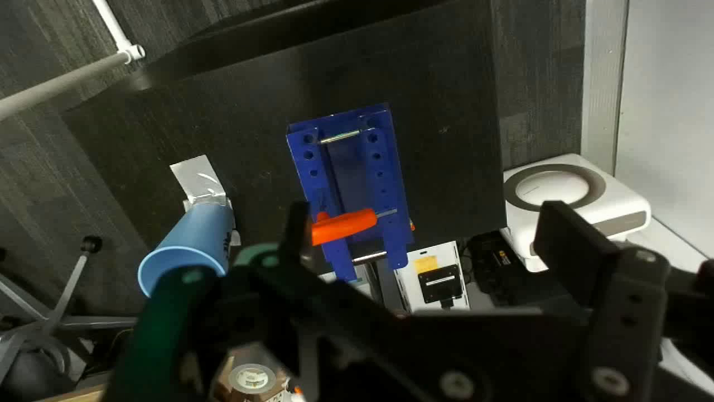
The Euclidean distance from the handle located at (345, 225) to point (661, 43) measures 130.1 cm.
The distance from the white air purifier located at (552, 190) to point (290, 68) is 114.2 cm.
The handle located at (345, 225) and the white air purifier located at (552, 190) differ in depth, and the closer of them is the handle.
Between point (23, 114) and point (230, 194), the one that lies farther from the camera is point (23, 114).
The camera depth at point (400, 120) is 50.1 cm.
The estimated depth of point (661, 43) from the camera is 118.9 cm.
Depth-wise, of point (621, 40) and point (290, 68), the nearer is point (290, 68).
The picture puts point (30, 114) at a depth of 138.4 cm.
